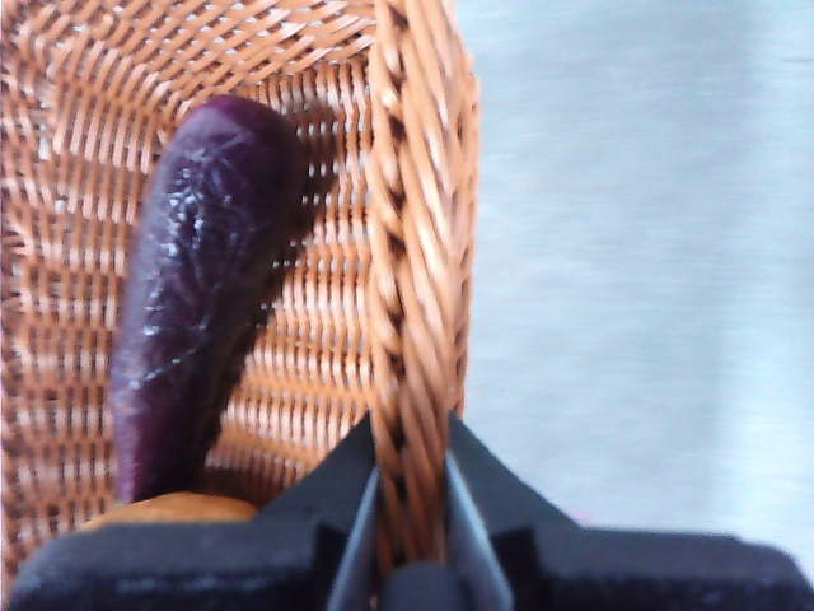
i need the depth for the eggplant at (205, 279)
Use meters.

0.190 meters.

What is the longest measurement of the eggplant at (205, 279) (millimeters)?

139 millimeters.

